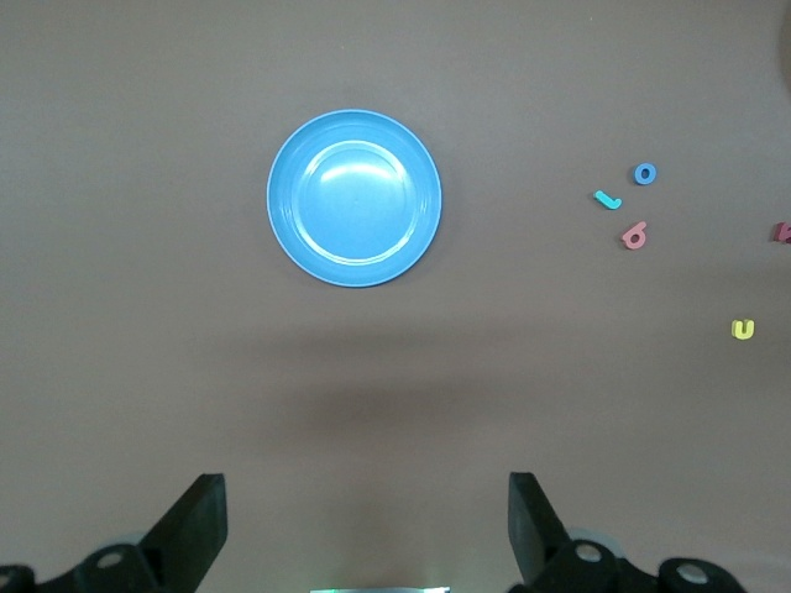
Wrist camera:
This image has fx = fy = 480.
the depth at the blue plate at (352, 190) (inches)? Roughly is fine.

22 in

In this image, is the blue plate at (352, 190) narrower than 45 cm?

yes

